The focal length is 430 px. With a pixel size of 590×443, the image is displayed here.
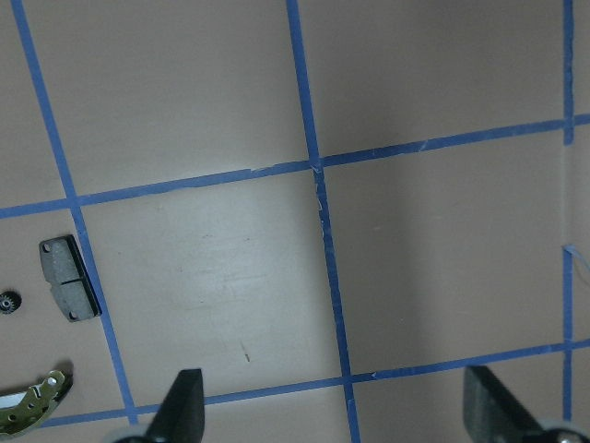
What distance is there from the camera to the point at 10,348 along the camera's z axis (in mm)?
453

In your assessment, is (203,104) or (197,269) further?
(197,269)

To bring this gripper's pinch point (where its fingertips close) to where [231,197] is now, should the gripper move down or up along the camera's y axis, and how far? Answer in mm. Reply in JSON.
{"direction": "up", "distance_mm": 82}

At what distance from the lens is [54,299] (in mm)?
437

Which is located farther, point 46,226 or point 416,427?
point 416,427

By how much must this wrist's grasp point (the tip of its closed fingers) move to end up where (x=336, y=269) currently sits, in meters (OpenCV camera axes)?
(0.027, -0.011, 0.277)

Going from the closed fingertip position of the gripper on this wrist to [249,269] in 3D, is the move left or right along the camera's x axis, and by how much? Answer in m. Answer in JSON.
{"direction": "left", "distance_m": 0.061}

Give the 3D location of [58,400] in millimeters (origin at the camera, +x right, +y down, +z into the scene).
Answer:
(-249, 184, 444)

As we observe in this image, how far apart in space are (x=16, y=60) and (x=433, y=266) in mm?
442

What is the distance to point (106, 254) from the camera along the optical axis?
43.0 centimetres

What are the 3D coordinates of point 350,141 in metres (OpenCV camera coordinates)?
(0.051, -0.078, 0.407)

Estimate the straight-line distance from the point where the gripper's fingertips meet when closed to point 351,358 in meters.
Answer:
0.317

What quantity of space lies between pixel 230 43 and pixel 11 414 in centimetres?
44.2

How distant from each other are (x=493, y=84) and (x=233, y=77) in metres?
0.241

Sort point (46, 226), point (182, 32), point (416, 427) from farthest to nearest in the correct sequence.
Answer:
point (416, 427), point (46, 226), point (182, 32)

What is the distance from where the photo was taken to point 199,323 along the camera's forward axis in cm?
44.9

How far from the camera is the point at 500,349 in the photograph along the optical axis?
1.514ft

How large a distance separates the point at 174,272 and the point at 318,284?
14.7cm

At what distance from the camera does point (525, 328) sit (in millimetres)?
456

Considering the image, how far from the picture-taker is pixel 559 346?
0.461 metres

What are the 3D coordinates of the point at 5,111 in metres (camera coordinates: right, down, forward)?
(-0.271, -0.104, 0.397)

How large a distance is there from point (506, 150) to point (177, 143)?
0.315 metres

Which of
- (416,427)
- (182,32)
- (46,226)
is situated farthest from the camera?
(416,427)

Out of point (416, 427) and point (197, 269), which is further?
point (416, 427)

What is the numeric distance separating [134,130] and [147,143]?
17mm

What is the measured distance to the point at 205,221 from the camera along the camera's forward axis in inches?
16.67

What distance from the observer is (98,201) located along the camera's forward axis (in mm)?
417
